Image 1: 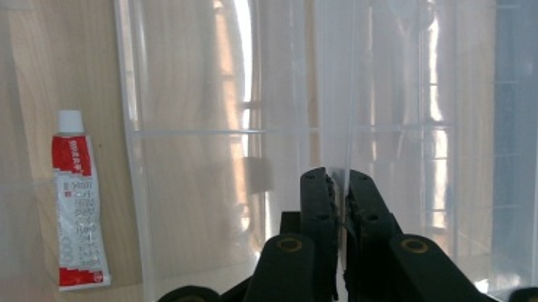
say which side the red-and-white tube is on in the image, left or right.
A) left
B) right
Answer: A) left
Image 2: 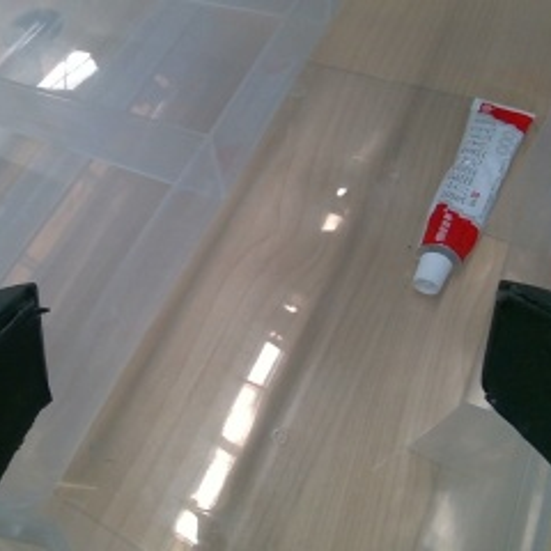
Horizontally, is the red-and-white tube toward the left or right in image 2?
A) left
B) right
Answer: B) right
